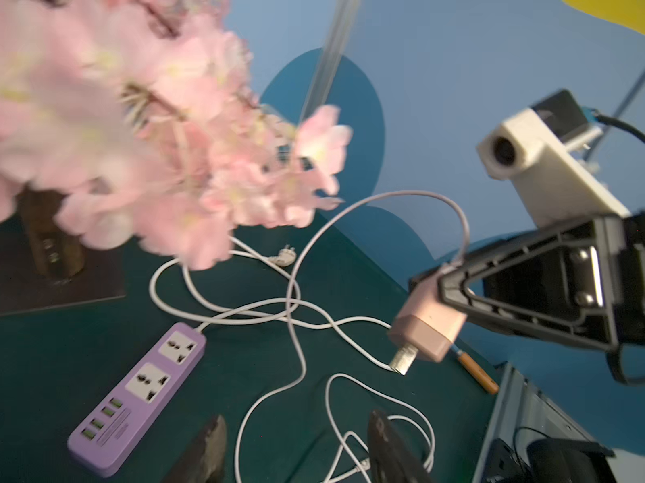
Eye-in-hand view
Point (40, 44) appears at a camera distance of 85 millimeters.
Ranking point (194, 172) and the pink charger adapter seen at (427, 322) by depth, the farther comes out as the pink charger adapter seen at (427, 322).
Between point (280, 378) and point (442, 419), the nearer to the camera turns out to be point (280, 378).
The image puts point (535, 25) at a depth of 494 millimeters.
